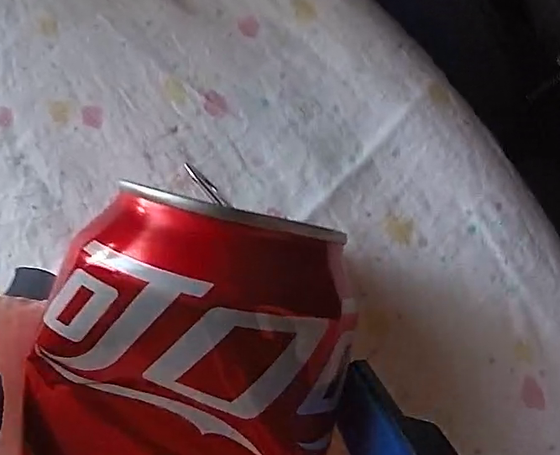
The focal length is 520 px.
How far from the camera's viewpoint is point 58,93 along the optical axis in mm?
163

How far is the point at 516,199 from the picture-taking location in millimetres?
135

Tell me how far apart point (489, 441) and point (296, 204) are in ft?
0.294

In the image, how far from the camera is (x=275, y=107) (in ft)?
0.489

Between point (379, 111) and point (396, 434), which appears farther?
point (379, 111)

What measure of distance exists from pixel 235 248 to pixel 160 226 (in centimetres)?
1.4

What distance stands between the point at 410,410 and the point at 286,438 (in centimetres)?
5.7

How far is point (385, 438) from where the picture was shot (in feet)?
0.308

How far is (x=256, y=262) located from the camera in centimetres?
9.0

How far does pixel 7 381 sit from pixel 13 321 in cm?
1.7

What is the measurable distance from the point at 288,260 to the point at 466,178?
7.1 cm

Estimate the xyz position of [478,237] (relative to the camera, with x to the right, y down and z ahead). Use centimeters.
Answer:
(5.5, 0.2, 13.6)

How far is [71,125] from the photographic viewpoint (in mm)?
162

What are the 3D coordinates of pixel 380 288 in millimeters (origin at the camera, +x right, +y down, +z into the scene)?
(28, 16, 141)

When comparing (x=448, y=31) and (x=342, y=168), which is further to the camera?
(x=448, y=31)

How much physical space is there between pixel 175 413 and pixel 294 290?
0.031 meters

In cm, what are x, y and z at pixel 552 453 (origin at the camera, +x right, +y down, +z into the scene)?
(8.5, 6.4, 12.8)

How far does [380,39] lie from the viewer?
0.471 ft

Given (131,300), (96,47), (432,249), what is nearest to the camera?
(131,300)

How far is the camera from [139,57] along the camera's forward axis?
0.158 meters

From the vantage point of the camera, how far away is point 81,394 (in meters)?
0.091

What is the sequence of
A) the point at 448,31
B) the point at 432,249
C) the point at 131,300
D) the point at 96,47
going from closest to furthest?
1. the point at 131,300
2. the point at 432,249
3. the point at 96,47
4. the point at 448,31
